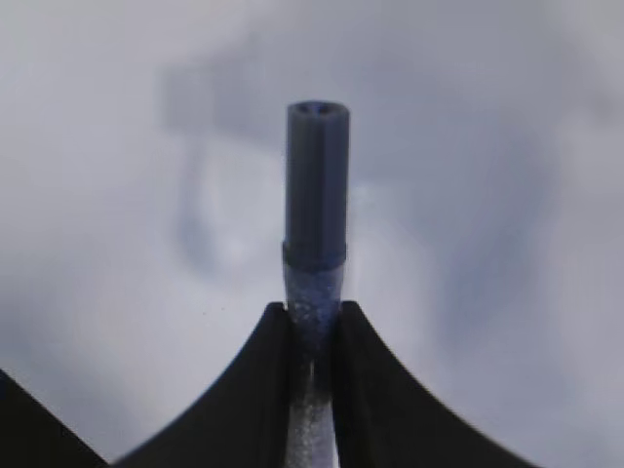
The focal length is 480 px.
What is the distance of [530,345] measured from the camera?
217 millimetres

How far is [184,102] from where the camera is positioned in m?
0.187

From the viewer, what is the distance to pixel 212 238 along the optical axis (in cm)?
20.2

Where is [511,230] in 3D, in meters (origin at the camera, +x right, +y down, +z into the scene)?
(0.083, 0.006, 0.203)

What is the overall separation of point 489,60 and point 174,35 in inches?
4.71

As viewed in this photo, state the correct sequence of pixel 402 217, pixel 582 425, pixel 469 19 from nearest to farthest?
pixel 469 19
pixel 402 217
pixel 582 425

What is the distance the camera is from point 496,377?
0.726 ft

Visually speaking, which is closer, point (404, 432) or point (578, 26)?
point (404, 432)

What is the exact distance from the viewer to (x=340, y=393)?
10.0cm

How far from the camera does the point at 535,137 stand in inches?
7.56

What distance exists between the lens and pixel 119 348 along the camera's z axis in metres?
0.215

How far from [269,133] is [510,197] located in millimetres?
102

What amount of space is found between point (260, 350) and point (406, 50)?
0.440 feet

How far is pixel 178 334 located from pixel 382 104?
13.3cm

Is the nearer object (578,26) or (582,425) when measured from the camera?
(578,26)

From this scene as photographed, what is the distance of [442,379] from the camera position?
221 mm

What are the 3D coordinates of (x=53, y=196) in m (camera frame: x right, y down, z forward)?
(-0.106, -0.008, 0.197)
